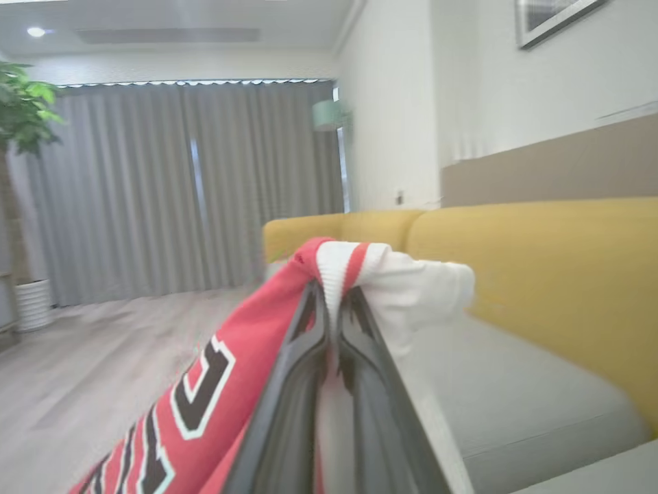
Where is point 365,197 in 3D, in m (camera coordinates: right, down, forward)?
(0.333, -0.442, 3.069)

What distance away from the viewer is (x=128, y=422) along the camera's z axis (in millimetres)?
1193

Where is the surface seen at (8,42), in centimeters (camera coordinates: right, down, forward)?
(-274.5, -175.6, 279.2)

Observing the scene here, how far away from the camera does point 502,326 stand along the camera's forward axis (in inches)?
38.05

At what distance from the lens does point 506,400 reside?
0.567 meters

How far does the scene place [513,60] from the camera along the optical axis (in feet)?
5.225

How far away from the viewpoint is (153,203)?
3314 millimetres

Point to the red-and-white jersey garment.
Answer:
[194, 392]

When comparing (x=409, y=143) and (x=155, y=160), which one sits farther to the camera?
(x=155, y=160)

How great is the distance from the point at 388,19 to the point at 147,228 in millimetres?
2766

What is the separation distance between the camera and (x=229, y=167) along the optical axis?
3458 mm

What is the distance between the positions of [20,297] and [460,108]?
318.5cm

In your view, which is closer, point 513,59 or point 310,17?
point 513,59

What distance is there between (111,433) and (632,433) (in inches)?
57.45

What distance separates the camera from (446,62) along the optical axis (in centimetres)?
178.5

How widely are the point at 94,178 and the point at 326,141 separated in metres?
2.304

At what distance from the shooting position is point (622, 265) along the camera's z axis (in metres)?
0.633

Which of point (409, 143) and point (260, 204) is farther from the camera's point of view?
point (260, 204)
